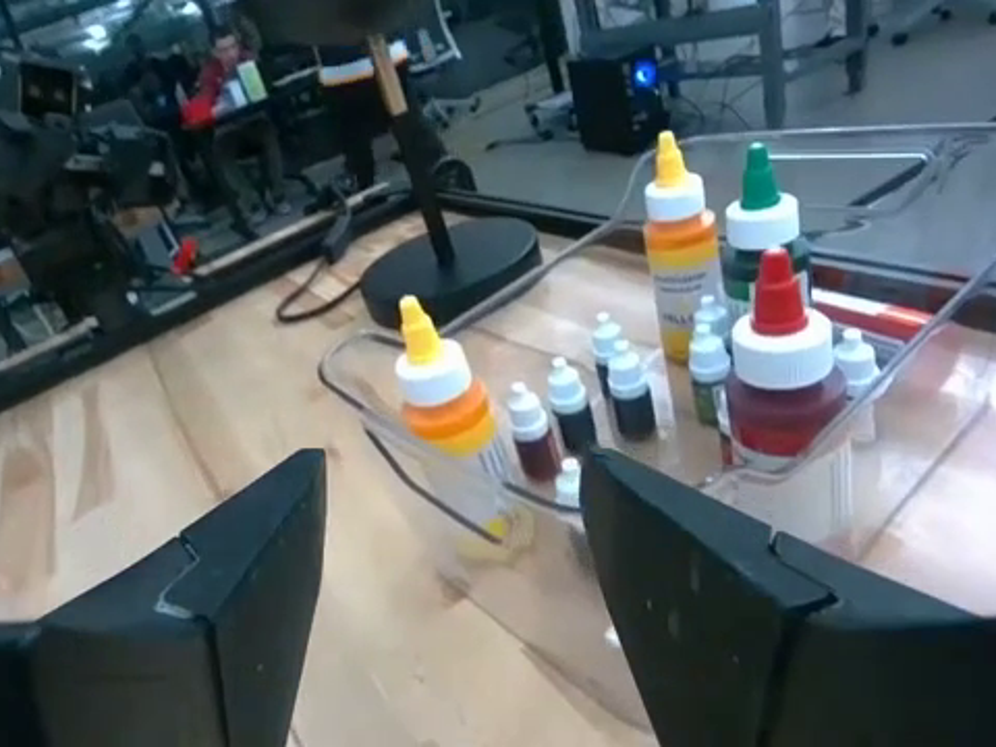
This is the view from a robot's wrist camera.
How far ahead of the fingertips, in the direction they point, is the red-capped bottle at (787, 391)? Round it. 4 in
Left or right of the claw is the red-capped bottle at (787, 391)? right
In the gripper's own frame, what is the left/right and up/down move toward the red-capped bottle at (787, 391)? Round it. 4 in right / 1 in down
